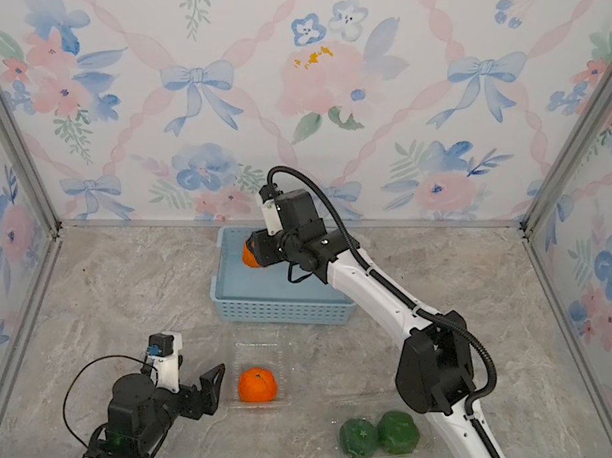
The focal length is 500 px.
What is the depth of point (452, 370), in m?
0.687
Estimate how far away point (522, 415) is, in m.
0.926
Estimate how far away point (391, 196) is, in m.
1.208
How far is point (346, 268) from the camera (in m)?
0.756
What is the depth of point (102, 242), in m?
1.198
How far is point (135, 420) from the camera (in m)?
0.675
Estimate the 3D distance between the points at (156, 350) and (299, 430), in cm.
32.1
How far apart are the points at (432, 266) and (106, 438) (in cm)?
80.0
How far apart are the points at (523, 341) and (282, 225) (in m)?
0.570
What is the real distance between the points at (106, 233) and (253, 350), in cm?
48.2
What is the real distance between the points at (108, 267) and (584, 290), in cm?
104.7
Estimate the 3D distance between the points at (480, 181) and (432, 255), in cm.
20.9
